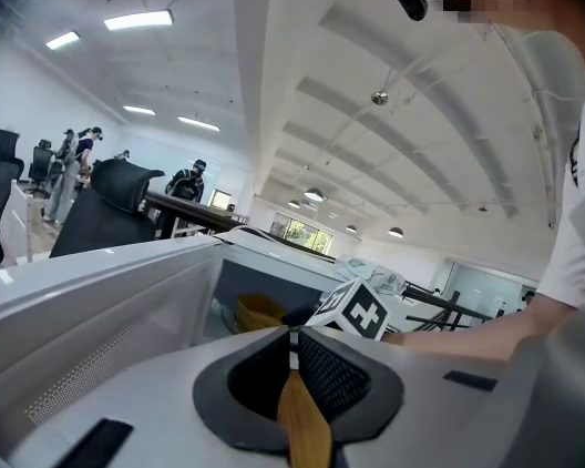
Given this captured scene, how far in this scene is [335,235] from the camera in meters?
6.46

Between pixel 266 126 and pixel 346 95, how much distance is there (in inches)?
67.18

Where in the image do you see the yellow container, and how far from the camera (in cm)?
(259,314), 44.6 cm

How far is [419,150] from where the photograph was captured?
2957 mm

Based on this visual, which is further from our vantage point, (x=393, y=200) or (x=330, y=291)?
(x=393, y=200)

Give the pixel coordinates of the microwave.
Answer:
(102, 294)

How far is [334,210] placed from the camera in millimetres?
6394

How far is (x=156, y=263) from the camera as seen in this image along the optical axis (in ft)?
0.35

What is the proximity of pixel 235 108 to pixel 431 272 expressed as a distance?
24.846 feet

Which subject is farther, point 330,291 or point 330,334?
point 330,291

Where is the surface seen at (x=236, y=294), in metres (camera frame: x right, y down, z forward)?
(-0.164, 0.176, 0.458)

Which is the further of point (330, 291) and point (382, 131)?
point (382, 131)

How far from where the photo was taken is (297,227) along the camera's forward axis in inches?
245.62

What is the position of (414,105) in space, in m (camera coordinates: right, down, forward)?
(2.001, -2.149, 2.028)

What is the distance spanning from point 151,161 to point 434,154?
755.6 centimetres

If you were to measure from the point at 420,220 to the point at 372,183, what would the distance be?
7.626ft

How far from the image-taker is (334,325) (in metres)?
0.16

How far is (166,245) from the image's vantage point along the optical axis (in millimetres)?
139

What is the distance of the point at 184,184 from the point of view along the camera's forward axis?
1.64m
